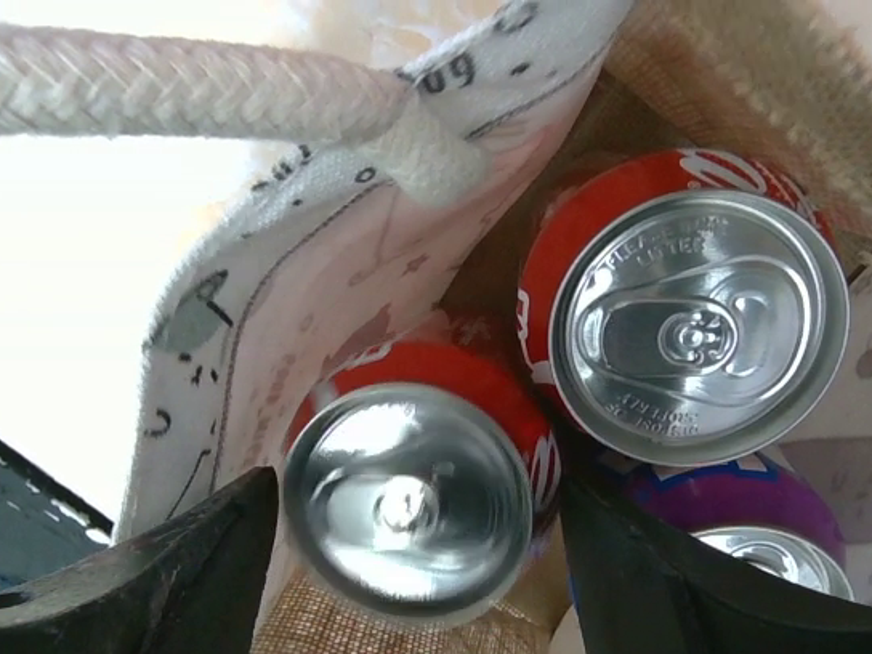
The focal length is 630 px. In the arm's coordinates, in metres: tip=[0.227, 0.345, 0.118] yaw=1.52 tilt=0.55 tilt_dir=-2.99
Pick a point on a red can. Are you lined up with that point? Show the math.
Red can: at (406, 512)
Going straight down, the gripper lands at: (421, 475)
Gap right in the picture ≈ 0.000 m
Gap up in the picture ≈ 0.005 m (as if seen from straight overhead; perspective puts the point's pixel below the landing spot)
Picture right, in the arm's axes = (cos(yaw), sin(yaw)) = (cos(1.52), sin(1.52)) = (0.051, 0.999)
Picture up, in the arm's axes = (-sin(yaw), cos(yaw)) = (-0.999, 0.051)
Move = gap right · picture right + gap up · picture up = 0.000 · (0.051, 0.999) + 0.005 · (-0.999, 0.051) = (-0.005, 0.000) m
New position = tip + move = (0.227, 0.345) + (-0.005, 0.000) = (0.222, 0.345) m
Distance to move = √((-0.005)² + 0.000²) = 0.005 m
Lined up (within 0.02 m)? 0.005 < 0.02, so yes
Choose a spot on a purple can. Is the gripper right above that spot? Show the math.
Purple can: at (734, 500)
Going straight down, the gripper lands at: (421, 475)
Gap right in the picture ≈ 0.068 m
Gap up in the picture ≈ 0.003 m
Picture right, in the arm's axes = (cos(yaw), sin(yaw)) = (cos(1.52), sin(1.52)) = (0.051, 0.999)
Picture up, in the arm's axes = (-sin(yaw), cos(yaw)) = (-0.999, 0.051)
Move = gap right · picture right + gap up · picture up = 0.068 · (0.051, 0.999) + 0.003 · (-0.999, 0.051) = (0.000, 0.068) m
New position = tip + move = (0.227, 0.345) + (0.000, 0.068) = (0.227, 0.413) m
Distance to move = √(0.000² + 0.068²) = 0.068 m
Lined up (within 0.02 m)? 0.068 ≥ 0.02, so no
